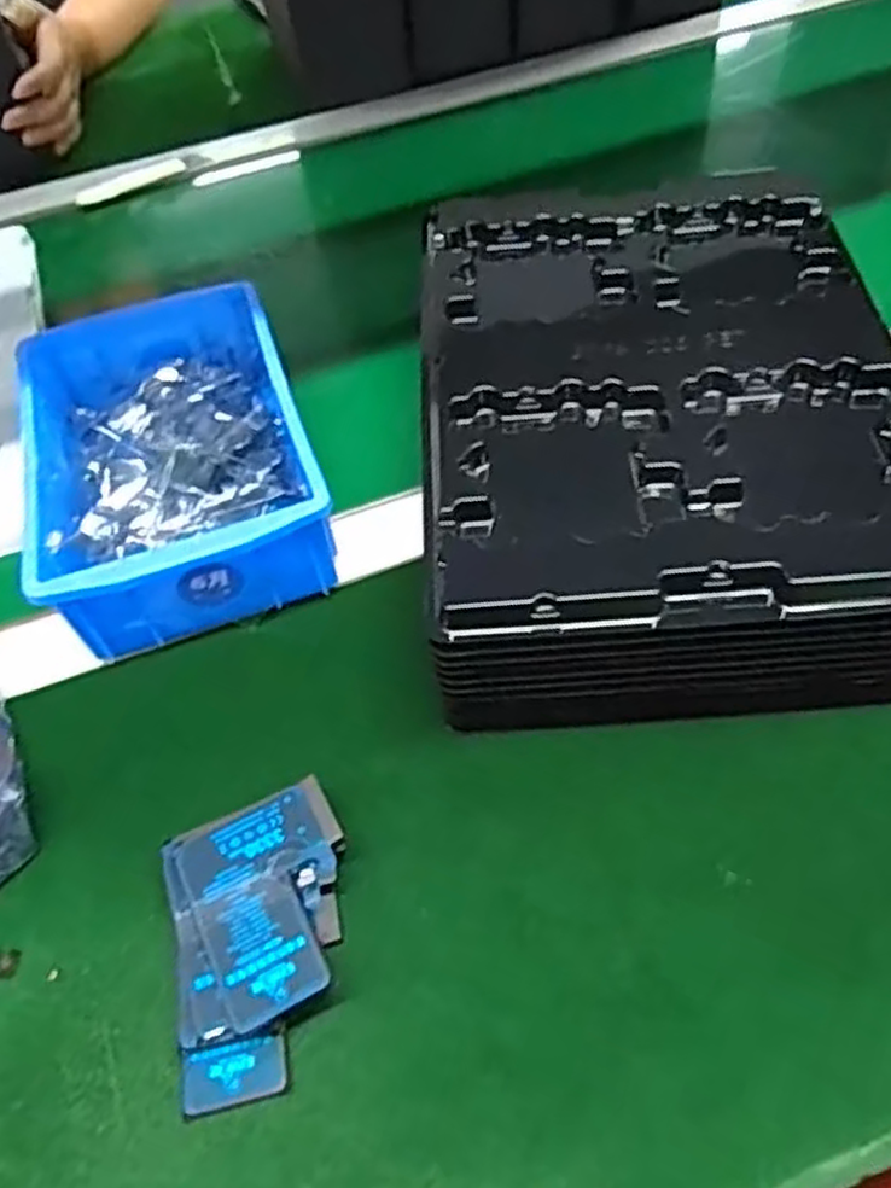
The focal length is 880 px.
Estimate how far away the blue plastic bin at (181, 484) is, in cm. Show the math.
Opposite edges: (179, 292), (176, 641)
Actual span ~ 17.9 cm
Apparent span = sqrt((179 - 176)**2 + (641 - 292)**2) = 349 px
Distance = focal length * actual span / apparent span = 880 * 17.9 / 349 = 45.1 cm
